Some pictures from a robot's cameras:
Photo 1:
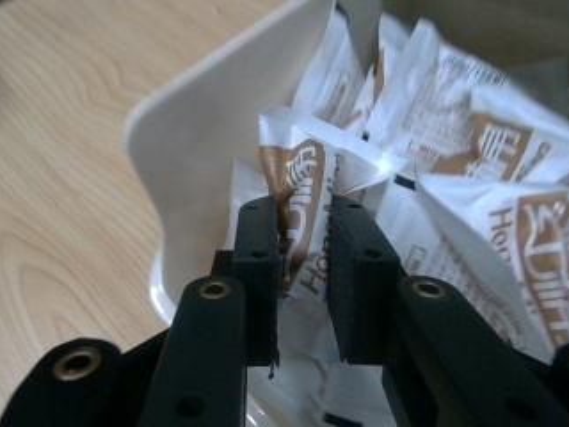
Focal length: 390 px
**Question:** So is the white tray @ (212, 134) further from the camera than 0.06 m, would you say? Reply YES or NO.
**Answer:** YES

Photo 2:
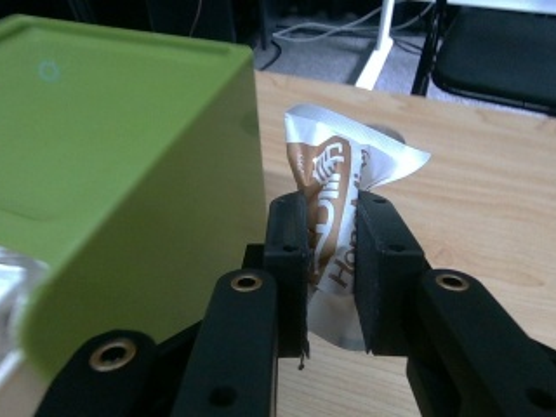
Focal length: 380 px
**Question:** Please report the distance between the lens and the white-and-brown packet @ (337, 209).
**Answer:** The camera is 0.098 m from the white-and-brown packet @ (337, 209).

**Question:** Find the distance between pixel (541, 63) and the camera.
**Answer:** I'd say 0.774 m.

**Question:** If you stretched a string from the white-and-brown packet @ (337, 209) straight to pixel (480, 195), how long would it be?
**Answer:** roughly 0.226 m

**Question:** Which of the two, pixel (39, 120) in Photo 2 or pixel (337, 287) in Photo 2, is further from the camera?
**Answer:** Probably pixel (39, 120) in Photo 2.

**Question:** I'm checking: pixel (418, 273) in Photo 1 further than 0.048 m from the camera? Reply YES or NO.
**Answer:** YES

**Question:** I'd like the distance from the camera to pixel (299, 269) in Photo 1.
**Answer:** I'd say 0.096 m.

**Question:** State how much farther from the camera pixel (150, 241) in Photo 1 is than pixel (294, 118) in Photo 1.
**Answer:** Close to 0.093 m.

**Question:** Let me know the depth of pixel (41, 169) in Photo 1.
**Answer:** About 0.230 m from the camera.

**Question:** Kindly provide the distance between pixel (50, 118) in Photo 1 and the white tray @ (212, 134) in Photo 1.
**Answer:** Looks like 0.203 m.

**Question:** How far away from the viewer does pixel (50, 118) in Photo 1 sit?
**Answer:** About 0.255 m from the camera.

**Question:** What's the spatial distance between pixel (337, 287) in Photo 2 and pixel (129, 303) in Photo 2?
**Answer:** The distance is about 0.066 m.

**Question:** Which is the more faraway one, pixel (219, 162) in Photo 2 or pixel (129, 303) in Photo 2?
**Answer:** Pixel (219, 162) in Photo 2 is the farther one.

